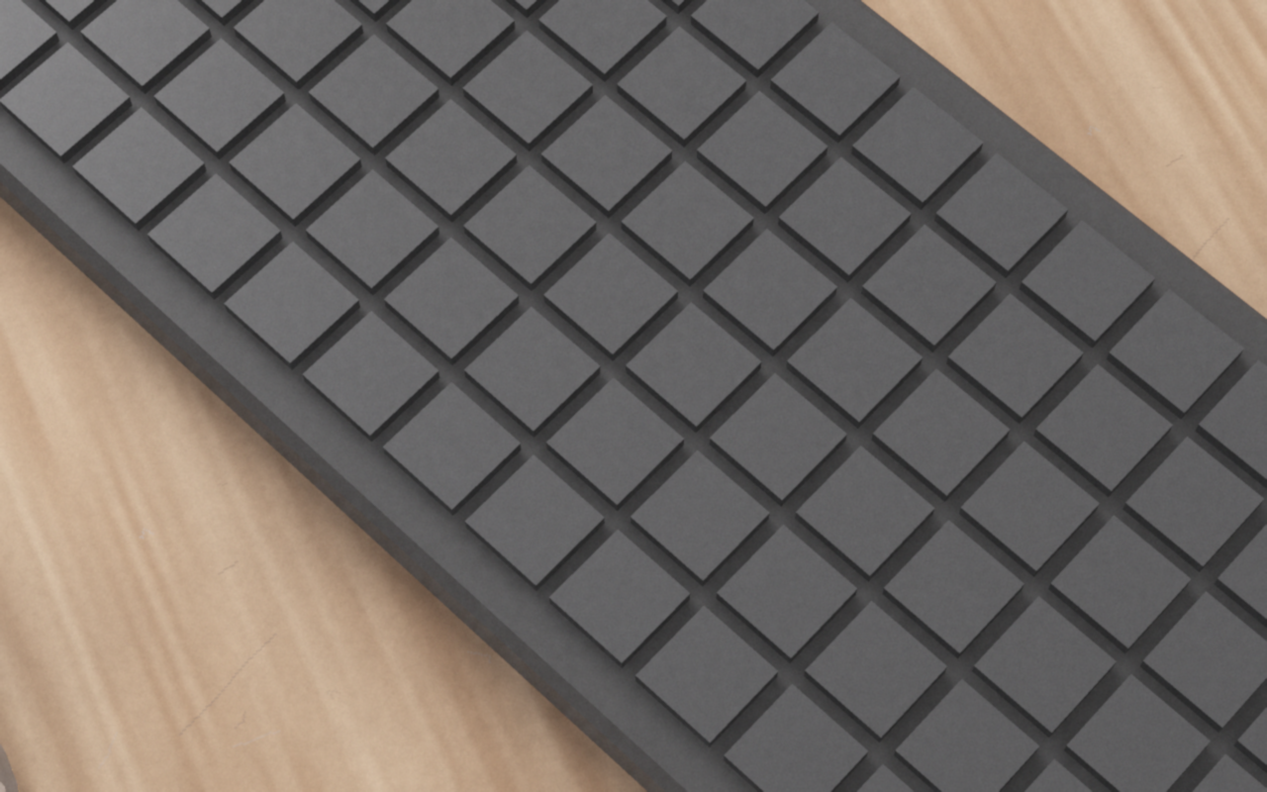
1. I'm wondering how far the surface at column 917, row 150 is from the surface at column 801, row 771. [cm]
11.2 centimeters
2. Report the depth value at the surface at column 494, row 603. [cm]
42.9 centimeters
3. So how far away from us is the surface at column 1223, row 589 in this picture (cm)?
42.9 centimeters
